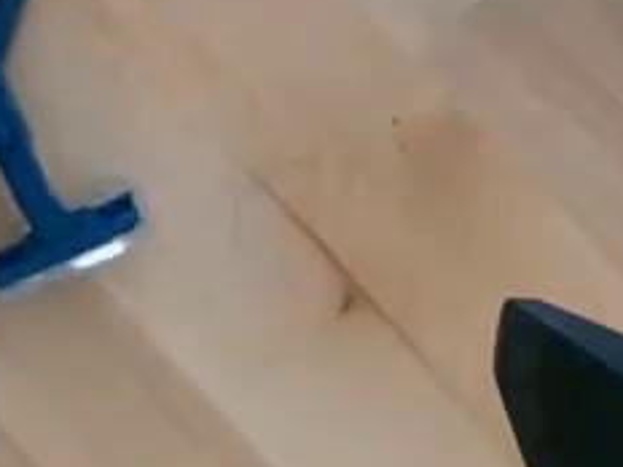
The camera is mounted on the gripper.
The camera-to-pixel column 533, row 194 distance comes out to 0.210 m.
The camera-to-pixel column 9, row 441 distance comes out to 0.214 m.
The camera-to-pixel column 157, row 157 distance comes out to 0.208 m.
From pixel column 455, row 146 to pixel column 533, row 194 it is 0.021 m.
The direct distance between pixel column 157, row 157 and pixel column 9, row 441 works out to 0.081 m.
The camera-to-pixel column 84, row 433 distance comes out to 0.214 m.
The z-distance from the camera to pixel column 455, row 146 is 0.209 m.
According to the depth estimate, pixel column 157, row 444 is 0.214 m from the camera.
